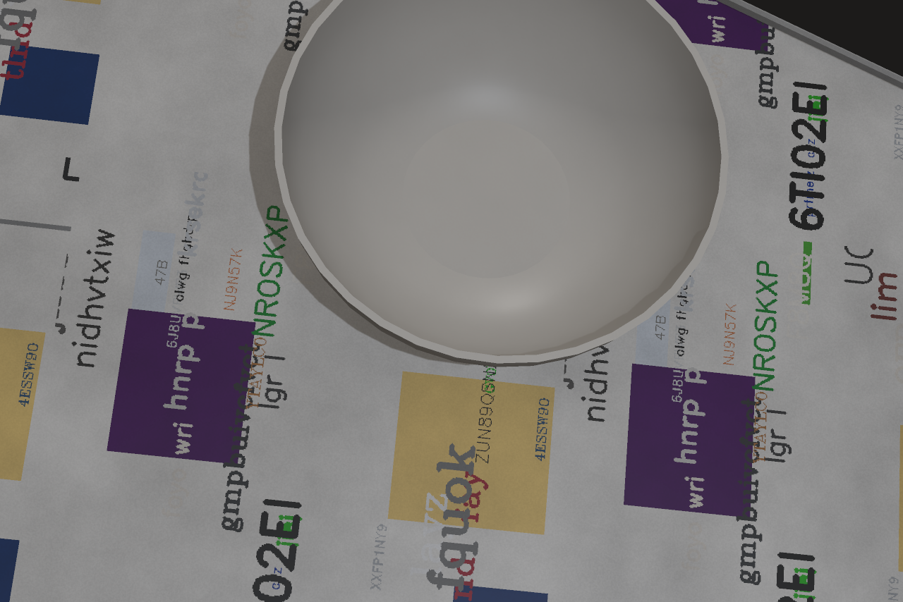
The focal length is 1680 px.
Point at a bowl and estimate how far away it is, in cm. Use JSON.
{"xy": [501, 169], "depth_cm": 74.2}
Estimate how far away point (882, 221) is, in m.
0.755
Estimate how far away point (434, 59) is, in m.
0.740
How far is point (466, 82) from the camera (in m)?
0.747
